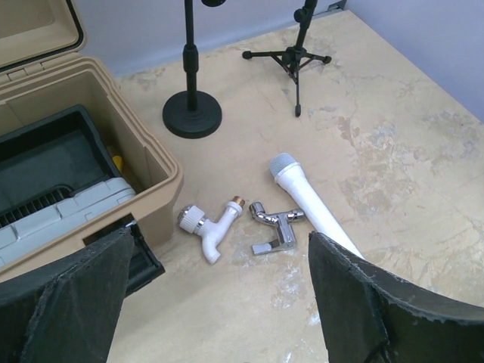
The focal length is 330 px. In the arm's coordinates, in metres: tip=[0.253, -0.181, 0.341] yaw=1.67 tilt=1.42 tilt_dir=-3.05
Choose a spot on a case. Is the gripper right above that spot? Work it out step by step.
Case: at (3, 73)
Spot straight below the gripper: (210, 340)
Gap right in the picture ≈ -0.262 m
Gap up in the picture ≈ 0.258 m
Picture right, in the arm's axes = (cos(yaw), sin(yaw)) = (cos(1.67), sin(1.67)) = (-0.099, 0.995)
Picture up, in the arm's axes = (-sin(yaw), cos(yaw)) = (-0.995, -0.099)
Move = gap right * picture right + gap up * picture up = -0.262 * (-0.099, 0.995) + 0.258 * (-0.995, -0.099) = (-0.231, -0.286) m
New position = tip + move = (0.253, -0.181) + (-0.231, -0.286) = (0.022, -0.467) m
Length of the move = sqrt((-0.231)^2 + (-0.286)^2) = 0.368 m
Lined up (within 0.02 m)? 0.368 >= 0.02, so no
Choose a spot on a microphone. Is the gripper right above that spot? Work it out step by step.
Microphone: at (286, 169)
Spot straight below the gripper: (210, 340)
Gap right in the picture ≈ 0.107 m
Gap up in the picture ≈ 0.241 m
Picture right, in the arm's axes = (cos(yaw), sin(yaw)) = (cos(1.67), sin(1.67)) = (-0.099, 0.995)
Picture up, in the arm's axes = (-sin(yaw), cos(yaw)) = (-0.995, -0.099)
Move = gap right * picture right + gap up * picture up = 0.107 * (-0.099, 0.995) + 0.241 * (-0.995, -0.099) = (-0.250, 0.083) m
New position = tip + move = (0.253, -0.181) + (-0.250, 0.083) = (0.003, -0.098) m
Length of the move = sqrt((-0.250)^2 + 0.083^2) = 0.263 m
Lined up (within 0.02 m)? 0.263 >= 0.02, so no
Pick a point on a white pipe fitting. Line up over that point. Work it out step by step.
White pipe fitting: at (194, 222)
Spot straight below the gripper: (210, 340)
Gap right in the picture ≈ -0.030 m
Gap up in the picture ≈ 0.150 m
Picture right, in the arm's axes = (cos(yaw), sin(yaw)) = (cos(1.67), sin(1.67)) = (-0.099, 0.995)
Picture up, in the arm's axes = (-sin(yaw), cos(yaw)) = (-0.995, -0.099)
Move = gap right * picture right + gap up * picture up = -0.030 * (-0.099, 0.995) + 0.150 * (-0.995, -0.099) = (-0.146, -0.045) m
New position = tip + move = (0.253, -0.181) + (-0.146, -0.045) = (0.107, -0.226) m
Length of the move = sqrt((-0.146)^2 + (-0.045)^2) = 0.153 m
Already lined up (within 0.02 m)? 0.153 >= 0.02, so no
